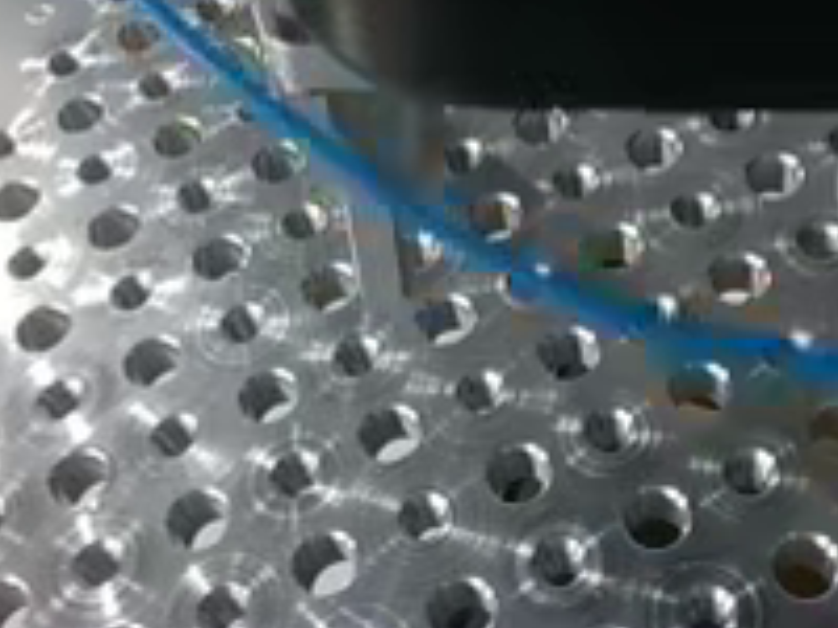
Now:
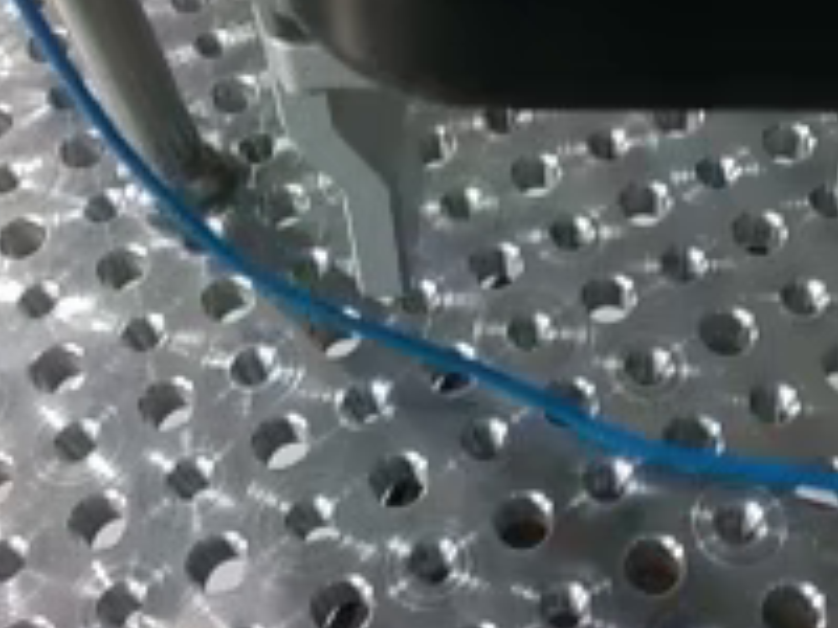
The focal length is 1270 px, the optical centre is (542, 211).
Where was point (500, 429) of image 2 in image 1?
[624, 420]
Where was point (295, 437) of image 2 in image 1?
[404, 431]
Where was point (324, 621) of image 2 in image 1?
out of view
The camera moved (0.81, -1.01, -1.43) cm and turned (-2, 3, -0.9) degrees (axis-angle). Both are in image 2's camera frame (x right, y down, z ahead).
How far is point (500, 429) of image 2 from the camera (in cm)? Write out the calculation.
In image 1: (624, 420)
Lens distortion: small
Without the rotation = (624, 420) rotated by (2, -3, 0.9) degrees = (554, 375)
Disparity in x = 554 − 500 = 54 px
Pixels from centre = 554 − 542 = 12 px
Depth = (focal length × move right − pixels from centre × move ahead) / disparity = (1270 × 0.81 − 12 × (-1.43)) / 54 = (1028.7 − (-17.16)) / 54 = 1045.86 / 54 = 19.4 cm
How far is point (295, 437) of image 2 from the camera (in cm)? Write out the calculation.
In image 1: (404, 431)
Lens distortion: small
Without the rotation = (404, 431) rotated by (2, -3, 0.9) degrees = (334, 384)
Disparity in y = 384 − 437 = -53 px
Pixels from centre = 384 − 211 = 173 px
Depth = (focal length × move down − pixels from centre × move ahead) / disparity = (1270 × (-1.01) − 173 × (-1.43)) / (-53) = (-1282.7 − (-247.39)) / (-53) = -1035.31 / (-53) = 19.5 cm
